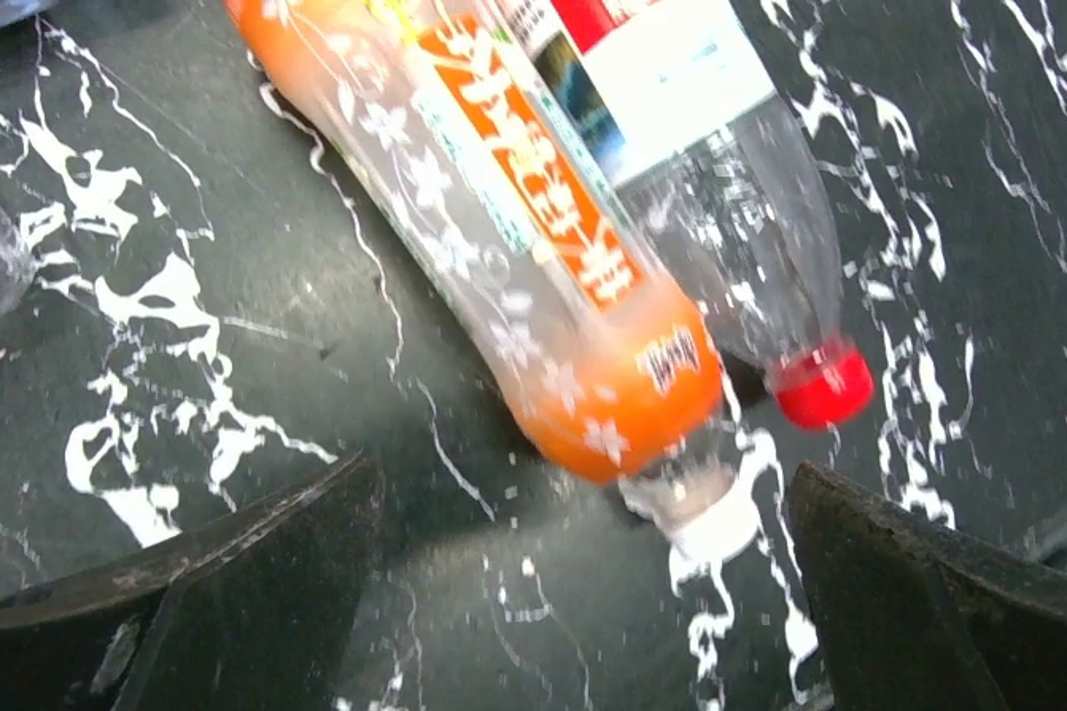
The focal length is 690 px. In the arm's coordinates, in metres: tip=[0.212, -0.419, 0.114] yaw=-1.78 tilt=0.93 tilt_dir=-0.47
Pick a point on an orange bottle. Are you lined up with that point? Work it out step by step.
Orange bottle: at (533, 271)
Spot straight below the gripper: (500, 446)
Offset right in the image ≈ -0.002 m
Offset up in the image ≈ 0.050 m
Image right, in the arm's axes = (cos(yaw), sin(yaw)) = (cos(-1.78), sin(-1.78)) = (-0.208, -0.978)
Image up, in the arm's axes = (-sin(yaw), cos(yaw)) = (0.978, -0.208)
Move = offset right × image right + offset up × image up = -0.002 × (-0.208, -0.978) + 0.050 × (0.978, -0.208) = (0.049, -0.008) m
Goal = tip + move = (0.212, -0.419) + (0.049, -0.008) = (0.261, -0.427) m
Distance to move = √(0.049² + (-0.008)²) = 0.050 m
Lined up (within 0.02 m)? 0.050 ≥ 0.02, so no
